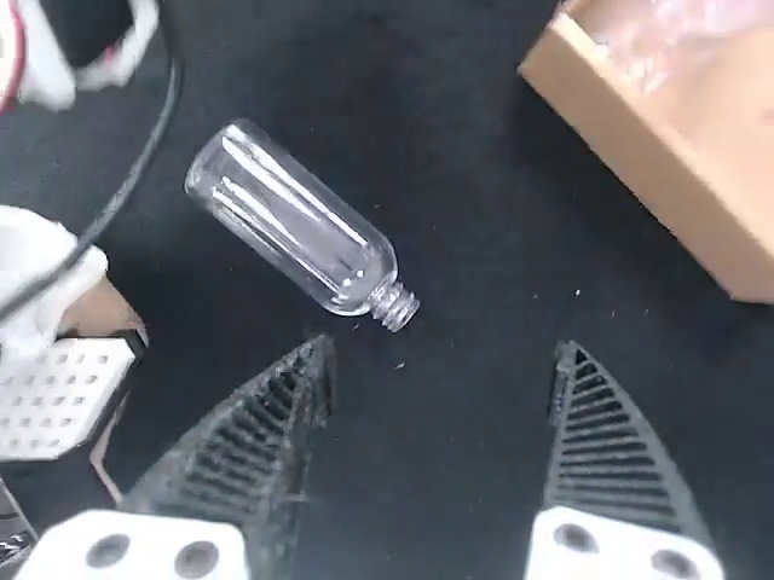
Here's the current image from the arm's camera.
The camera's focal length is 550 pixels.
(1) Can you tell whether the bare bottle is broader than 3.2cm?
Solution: Yes
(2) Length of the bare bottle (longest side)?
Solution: Approximately 12.2cm
